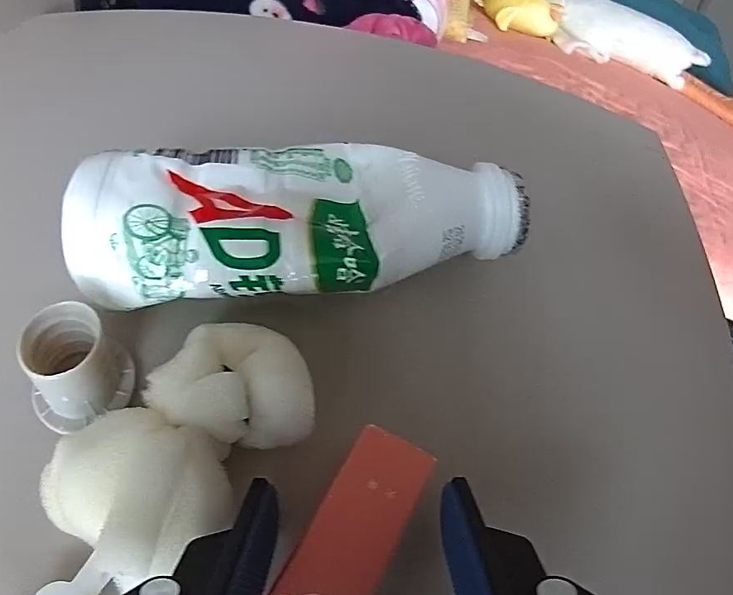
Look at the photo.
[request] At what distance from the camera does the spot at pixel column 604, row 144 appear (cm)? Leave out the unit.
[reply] 28
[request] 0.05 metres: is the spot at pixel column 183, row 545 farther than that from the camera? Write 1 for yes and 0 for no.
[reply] 1
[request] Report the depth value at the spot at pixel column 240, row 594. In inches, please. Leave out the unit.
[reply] 3
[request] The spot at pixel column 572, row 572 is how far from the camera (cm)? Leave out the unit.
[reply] 12
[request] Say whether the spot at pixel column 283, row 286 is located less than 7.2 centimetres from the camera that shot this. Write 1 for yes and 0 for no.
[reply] 0
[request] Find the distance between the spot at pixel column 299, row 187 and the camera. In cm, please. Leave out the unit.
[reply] 15
